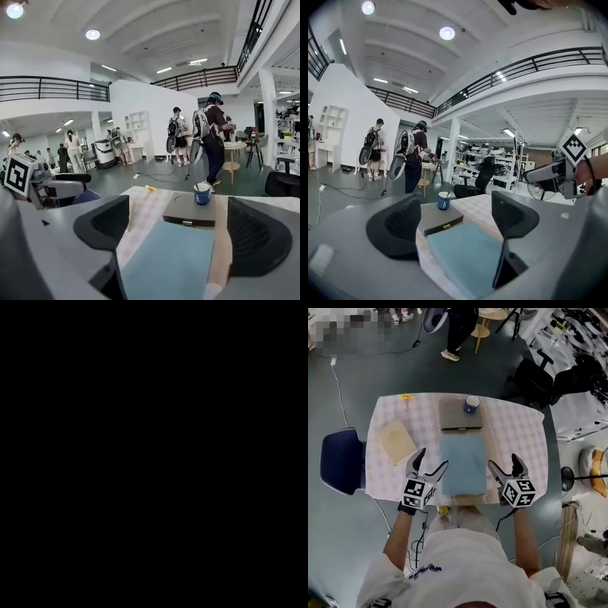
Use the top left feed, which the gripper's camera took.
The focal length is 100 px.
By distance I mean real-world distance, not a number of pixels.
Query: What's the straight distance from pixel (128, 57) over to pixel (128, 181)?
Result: 7.27 m
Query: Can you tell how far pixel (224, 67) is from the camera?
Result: 3.14 m
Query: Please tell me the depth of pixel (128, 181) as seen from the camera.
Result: 2.66 m
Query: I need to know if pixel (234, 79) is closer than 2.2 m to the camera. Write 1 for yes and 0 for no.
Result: 0
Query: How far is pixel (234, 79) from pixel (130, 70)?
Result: 5.97 m
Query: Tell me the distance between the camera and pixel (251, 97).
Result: 3.40 m
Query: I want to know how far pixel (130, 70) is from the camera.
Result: 5.89 m
